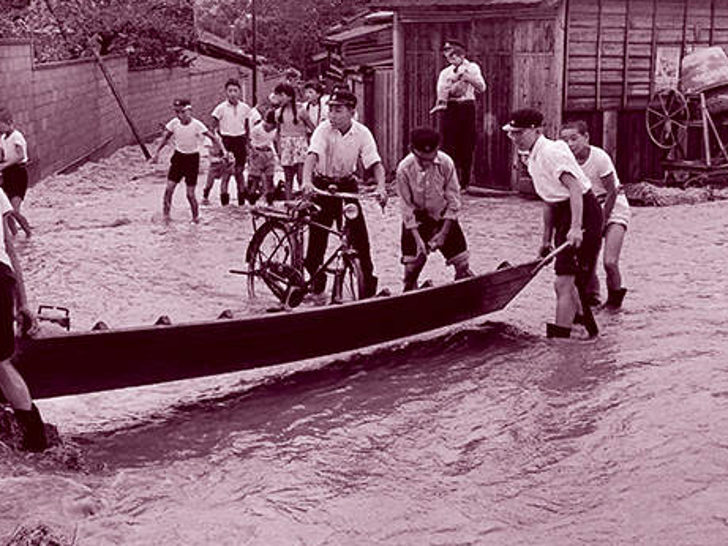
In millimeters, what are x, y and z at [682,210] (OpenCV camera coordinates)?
(4395, -860, 17669)

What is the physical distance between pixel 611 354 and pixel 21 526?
518 cm

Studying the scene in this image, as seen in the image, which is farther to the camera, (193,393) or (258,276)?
(258,276)

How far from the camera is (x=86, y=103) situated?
90.9 feet

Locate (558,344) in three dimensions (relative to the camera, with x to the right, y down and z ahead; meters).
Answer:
(1.53, 0.57, 10.07)

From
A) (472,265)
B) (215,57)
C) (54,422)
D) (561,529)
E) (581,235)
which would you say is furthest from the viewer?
(215,57)

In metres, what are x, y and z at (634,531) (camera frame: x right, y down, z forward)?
(1.37, 1.31, 6.50)

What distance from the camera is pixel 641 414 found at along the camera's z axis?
835 cm

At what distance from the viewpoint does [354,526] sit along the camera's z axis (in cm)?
651

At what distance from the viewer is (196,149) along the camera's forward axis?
16184mm

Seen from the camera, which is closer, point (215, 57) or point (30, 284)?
point (30, 284)

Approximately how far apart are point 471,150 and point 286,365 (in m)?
9.17

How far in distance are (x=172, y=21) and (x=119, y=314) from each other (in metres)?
25.9

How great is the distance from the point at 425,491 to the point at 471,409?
161cm

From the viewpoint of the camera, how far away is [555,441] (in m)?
7.88

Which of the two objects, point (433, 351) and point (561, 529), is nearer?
point (561, 529)

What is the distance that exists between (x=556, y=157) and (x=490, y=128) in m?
10.1

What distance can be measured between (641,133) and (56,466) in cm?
1476

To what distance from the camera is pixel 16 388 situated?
6.89 meters

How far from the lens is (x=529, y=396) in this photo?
28.9ft

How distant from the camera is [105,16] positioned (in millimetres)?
32997

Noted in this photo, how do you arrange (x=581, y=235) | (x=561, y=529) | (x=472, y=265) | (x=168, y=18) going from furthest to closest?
(x=168, y=18) → (x=472, y=265) → (x=581, y=235) → (x=561, y=529)

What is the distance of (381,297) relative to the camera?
29.8ft
